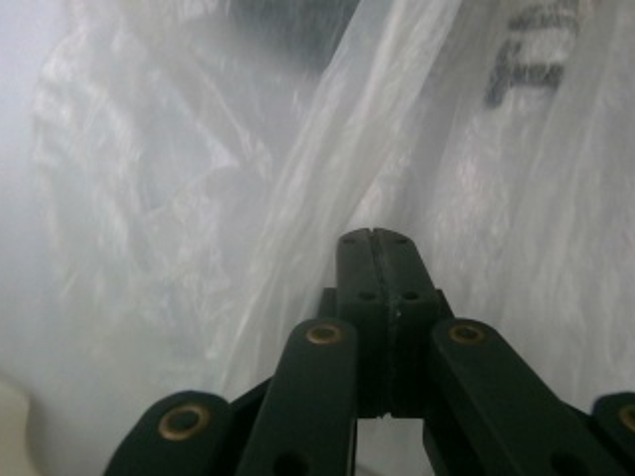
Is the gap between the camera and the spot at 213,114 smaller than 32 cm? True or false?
True
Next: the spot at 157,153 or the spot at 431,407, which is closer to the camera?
The spot at 431,407
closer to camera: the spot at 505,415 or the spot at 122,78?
The spot at 505,415
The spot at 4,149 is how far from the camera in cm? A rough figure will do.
Approx. 13 cm
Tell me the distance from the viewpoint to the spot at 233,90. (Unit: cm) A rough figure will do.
Approx. 14 cm
